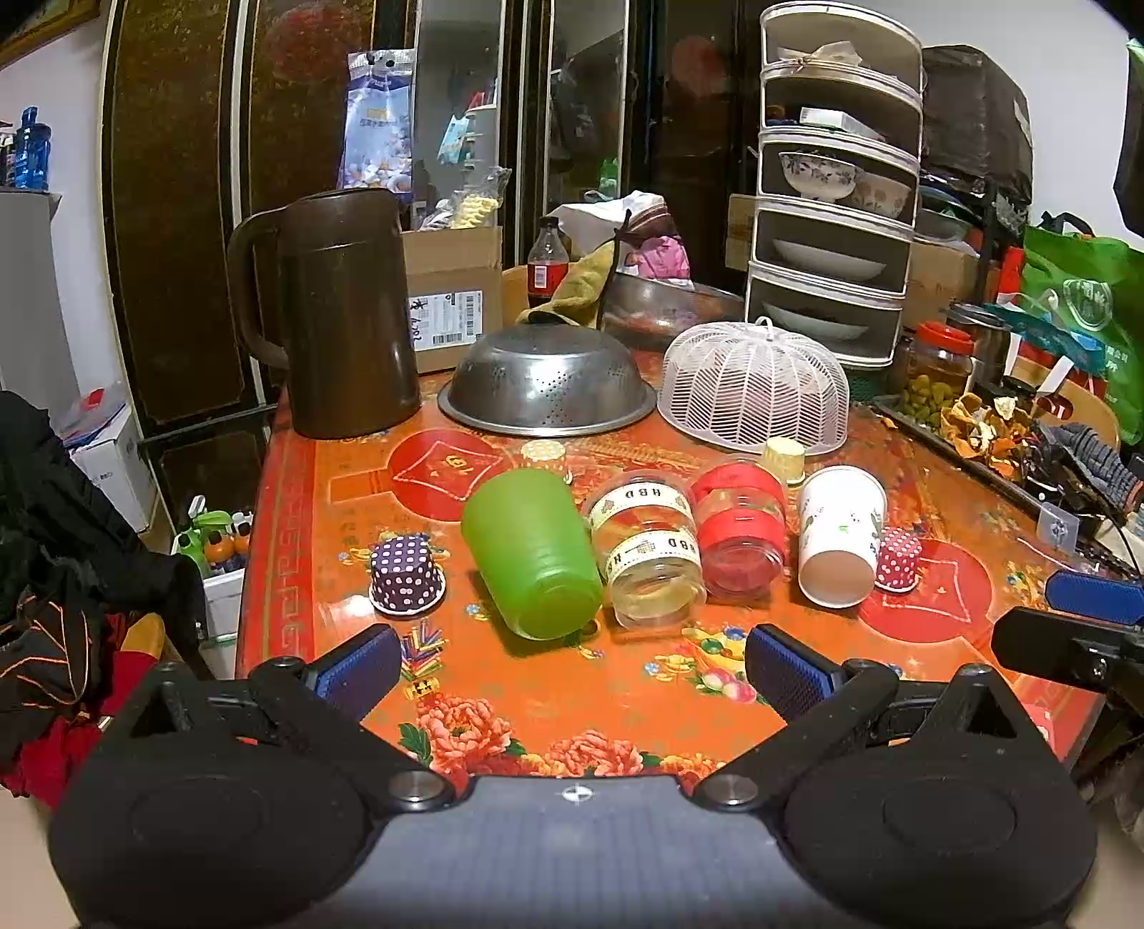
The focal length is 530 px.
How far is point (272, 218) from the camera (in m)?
0.403
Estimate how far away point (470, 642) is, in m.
0.295
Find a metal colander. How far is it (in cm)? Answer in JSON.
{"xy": [542, 381], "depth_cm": 53.0}
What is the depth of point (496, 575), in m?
0.276
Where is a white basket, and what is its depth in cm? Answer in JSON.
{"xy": [741, 385], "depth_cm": 48.3}
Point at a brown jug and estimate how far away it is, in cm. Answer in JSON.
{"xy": [347, 359], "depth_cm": 48.9}
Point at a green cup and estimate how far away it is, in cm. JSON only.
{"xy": [522, 527], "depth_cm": 28.3}
